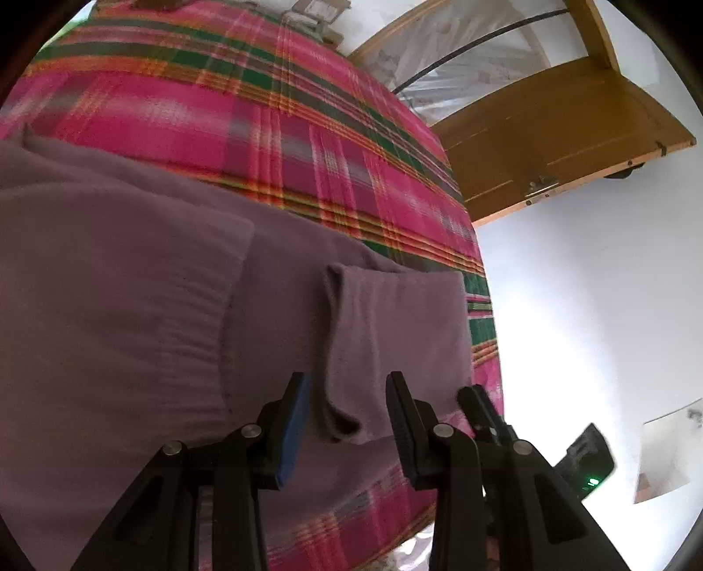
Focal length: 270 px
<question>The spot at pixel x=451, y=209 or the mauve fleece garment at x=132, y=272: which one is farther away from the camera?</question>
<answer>The spot at pixel x=451, y=209</answer>
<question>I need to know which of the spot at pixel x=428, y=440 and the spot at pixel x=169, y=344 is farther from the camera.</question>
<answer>The spot at pixel x=169, y=344</answer>
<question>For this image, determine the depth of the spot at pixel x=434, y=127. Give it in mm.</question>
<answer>1504 millimeters</answer>
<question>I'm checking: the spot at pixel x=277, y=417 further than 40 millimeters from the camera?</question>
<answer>Yes</answer>
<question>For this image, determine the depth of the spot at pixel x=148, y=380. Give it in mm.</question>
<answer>91 millimeters</answer>
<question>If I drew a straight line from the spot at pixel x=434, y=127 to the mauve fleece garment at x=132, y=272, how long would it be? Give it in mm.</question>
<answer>2021 millimeters</answer>
